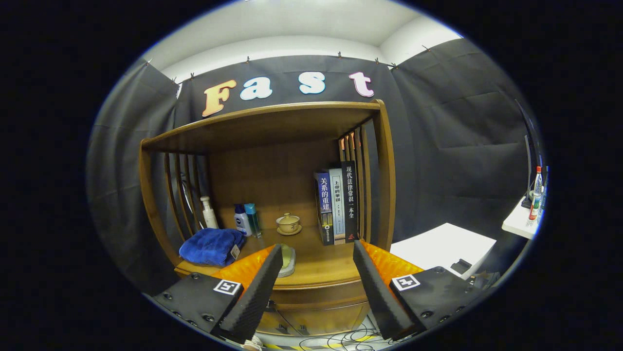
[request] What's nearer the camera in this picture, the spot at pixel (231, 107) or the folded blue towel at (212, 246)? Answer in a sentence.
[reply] Of the spot at pixel (231, 107) and the folded blue towel at (212, 246), the camera is closer to the folded blue towel at (212, 246).
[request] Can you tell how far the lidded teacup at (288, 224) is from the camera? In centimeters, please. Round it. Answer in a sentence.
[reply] The lidded teacup at (288, 224) appears at a camera distance of 55 centimeters.
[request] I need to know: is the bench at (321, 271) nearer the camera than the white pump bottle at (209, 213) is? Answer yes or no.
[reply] Yes
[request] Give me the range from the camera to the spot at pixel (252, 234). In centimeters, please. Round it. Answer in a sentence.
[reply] The depth of the spot at pixel (252, 234) is 56 centimeters.
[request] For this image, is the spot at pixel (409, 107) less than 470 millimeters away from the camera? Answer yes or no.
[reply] No
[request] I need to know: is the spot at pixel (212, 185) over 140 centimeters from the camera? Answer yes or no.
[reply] No
